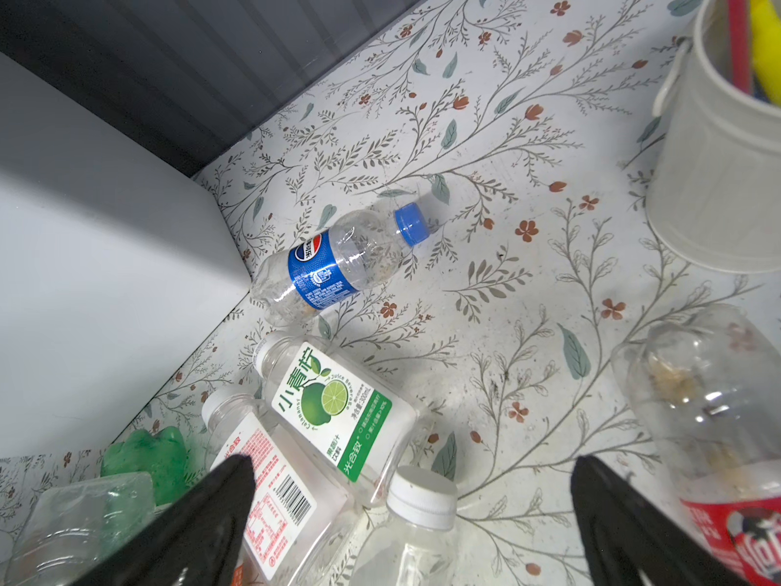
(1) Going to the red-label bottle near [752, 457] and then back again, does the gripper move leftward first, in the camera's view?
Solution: No.
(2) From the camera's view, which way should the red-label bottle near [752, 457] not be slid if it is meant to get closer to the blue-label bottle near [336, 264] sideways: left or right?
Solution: Right.
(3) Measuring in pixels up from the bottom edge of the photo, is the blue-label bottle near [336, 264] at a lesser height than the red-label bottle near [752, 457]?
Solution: No.
